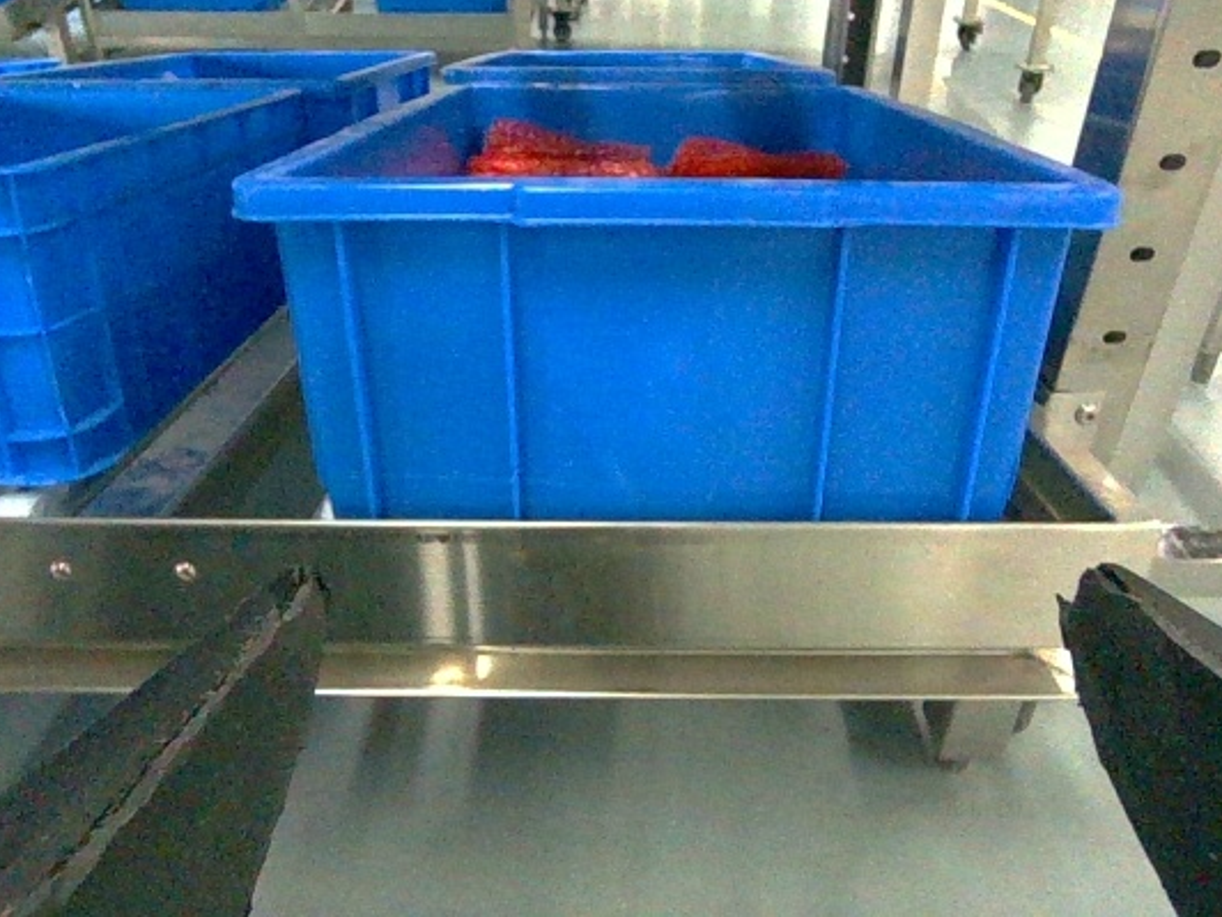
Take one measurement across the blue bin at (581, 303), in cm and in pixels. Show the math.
Real span ~ 31.8 cm
Edges: (290, 303), (1053, 303)
Span in the image = 1053 - 290 = 763 px
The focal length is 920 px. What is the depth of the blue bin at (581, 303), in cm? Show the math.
Distance = focal length * real span / span in the image = 920 * 31.8 / 763 = 38.3 cm
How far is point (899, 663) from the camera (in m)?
0.45
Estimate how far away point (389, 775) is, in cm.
71.2
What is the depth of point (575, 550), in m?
0.41
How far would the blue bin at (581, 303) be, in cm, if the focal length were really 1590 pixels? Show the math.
Distance = focal length * real span / span in the image = 1590 * 31.8 / 763 = 66.3 cm
